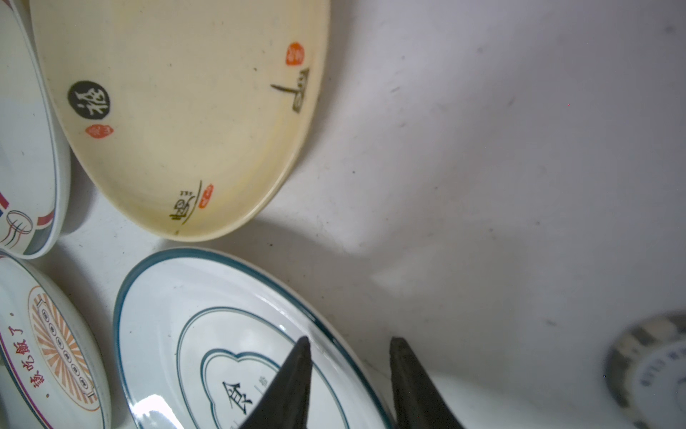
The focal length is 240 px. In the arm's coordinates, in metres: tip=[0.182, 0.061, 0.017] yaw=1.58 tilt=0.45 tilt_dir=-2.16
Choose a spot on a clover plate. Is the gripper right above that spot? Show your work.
Clover plate: pixel (186, 315)
Spot straight below the gripper: (344, 350)
Error right in the image ≈ -0.092 m
Error up in the image ≈ -0.009 m (as if seen from straight overhead; perspective puts the point's pixel above the landing spot)
Image right, in the arm's axes = (cos(yaw), sin(yaw)) = (cos(1.58), sin(1.58)) = (-0.009, 1.000)
Image up, in the arm's axes = (-sin(yaw), cos(yaw)) = (-1.000, -0.009)
Move = error right × image right + error up × image up = -0.092 × (-0.009, 1.000) + (-0.009) × (-1.000, -0.009) = (0.010, -0.092) m
New position = tip + move = (0.182, 0.061) + (0.010, -0.092) = (0.192, -0.031) m
Distance to move = √(0.010² + (-0.092)²) = 0.093 m
Lined up (within 0.02 m)? 0.093 ≥ 0.02, so no
